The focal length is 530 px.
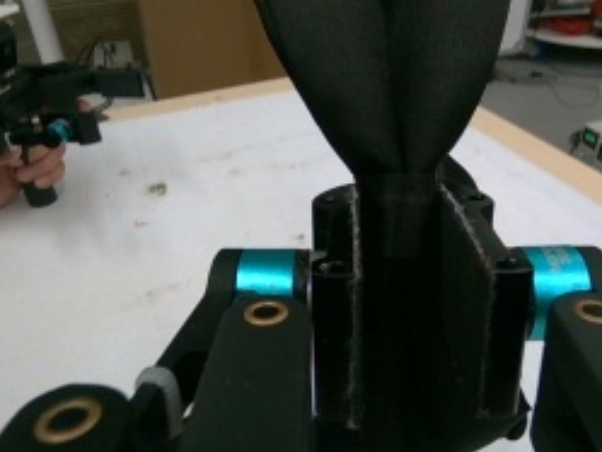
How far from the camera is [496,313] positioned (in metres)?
0.076

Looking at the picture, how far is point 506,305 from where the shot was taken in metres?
0.076

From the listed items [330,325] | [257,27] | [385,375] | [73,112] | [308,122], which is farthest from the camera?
[257,27]

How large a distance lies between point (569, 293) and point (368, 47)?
0.053 metres

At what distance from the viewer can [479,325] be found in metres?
0.079

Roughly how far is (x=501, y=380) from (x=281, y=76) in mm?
2096

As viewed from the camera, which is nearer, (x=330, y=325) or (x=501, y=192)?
(x=330, y=325)

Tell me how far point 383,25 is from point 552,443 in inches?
2.81

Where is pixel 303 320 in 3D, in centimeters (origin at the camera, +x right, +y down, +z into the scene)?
(0.0, 1.2, 6.8)

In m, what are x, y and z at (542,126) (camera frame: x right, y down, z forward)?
(0.950, -0.389, 1.977)

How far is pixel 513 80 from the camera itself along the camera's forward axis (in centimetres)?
238.9

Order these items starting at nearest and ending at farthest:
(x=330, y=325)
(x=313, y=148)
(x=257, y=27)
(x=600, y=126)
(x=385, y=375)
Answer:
(x=330, y=325)
(x=385, y=375)
(x=313, y=148)
(x=600, y=126)
(x=257, y=27)

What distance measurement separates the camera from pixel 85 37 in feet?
7.503

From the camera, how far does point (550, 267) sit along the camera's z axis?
80 millimetres

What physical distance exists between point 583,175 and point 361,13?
47.8 cm

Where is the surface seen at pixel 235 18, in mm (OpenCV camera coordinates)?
(-234, -759, 1913)

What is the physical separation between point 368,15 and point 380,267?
0.045 metres

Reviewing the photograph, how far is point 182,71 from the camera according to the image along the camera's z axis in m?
1.950

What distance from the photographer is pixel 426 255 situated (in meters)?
0.097

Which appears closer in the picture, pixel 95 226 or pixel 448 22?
pixel 448 22

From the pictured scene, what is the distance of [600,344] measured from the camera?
60 millimetres

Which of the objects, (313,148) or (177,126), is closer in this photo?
(313,148)

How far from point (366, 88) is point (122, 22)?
2521mm
